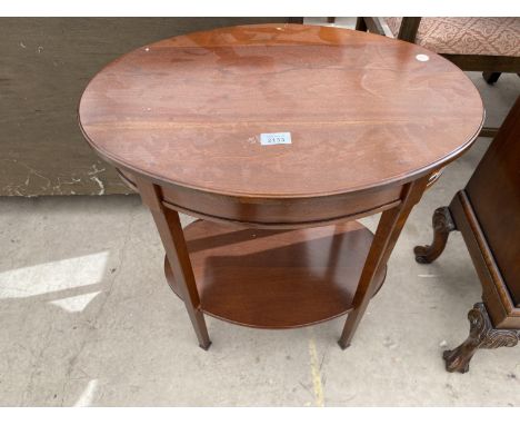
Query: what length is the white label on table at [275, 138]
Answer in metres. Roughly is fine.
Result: My estimate is 0.05 m.
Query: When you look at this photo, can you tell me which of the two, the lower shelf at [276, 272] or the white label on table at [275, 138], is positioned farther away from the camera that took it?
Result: The lower shelf sits farther back.
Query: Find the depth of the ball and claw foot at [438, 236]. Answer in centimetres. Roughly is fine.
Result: That's 145 cm.
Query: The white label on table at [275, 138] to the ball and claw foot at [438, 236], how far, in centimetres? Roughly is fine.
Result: Somewhere around 74 cm.
